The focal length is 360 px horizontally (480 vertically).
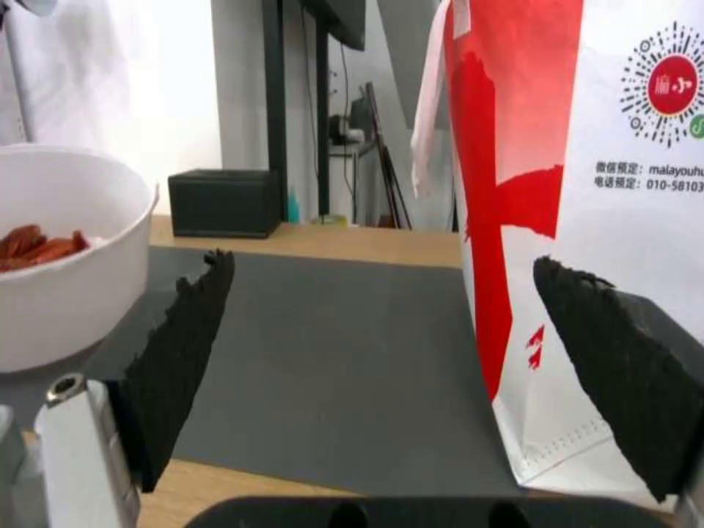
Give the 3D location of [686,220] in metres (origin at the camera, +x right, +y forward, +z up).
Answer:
(0.183, 0.194, 0.017)

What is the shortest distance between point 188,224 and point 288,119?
626mm

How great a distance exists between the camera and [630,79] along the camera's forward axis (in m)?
0.188

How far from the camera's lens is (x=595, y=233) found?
207 millimetres

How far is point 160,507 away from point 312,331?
8.78 inches

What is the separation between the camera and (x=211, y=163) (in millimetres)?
878

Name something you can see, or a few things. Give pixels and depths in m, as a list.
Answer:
- bag (631, 241): 0.202 m

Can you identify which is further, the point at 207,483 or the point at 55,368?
the point at 55,368

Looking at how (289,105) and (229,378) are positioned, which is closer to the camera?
(229,378)

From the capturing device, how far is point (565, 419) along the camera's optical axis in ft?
0.771

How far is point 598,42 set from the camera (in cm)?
18.8

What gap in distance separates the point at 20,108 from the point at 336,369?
3.407 feet

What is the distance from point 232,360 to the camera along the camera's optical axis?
0.385 metres

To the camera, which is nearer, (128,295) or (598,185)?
(598,185)

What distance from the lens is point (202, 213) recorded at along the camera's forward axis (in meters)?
0.735

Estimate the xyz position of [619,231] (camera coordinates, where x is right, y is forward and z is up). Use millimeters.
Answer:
(153, 203, 13)

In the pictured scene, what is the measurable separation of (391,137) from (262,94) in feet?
6.675

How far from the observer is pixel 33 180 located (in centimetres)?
47.1
